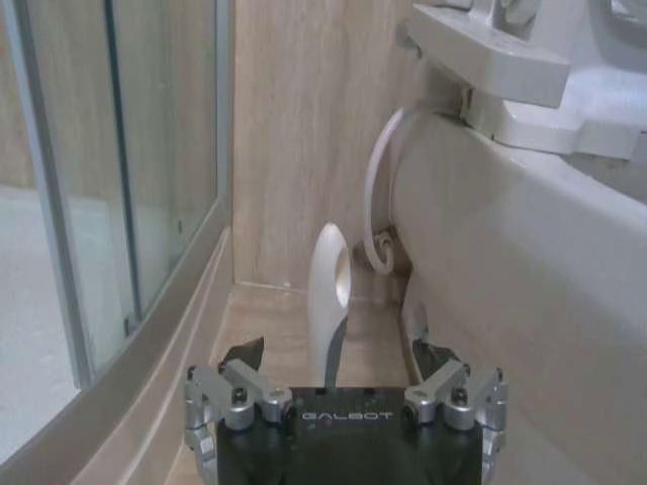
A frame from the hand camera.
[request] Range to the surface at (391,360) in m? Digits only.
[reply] 0.709
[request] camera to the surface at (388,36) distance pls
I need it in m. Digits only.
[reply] 0.681
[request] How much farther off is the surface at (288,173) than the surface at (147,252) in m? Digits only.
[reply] 0.309
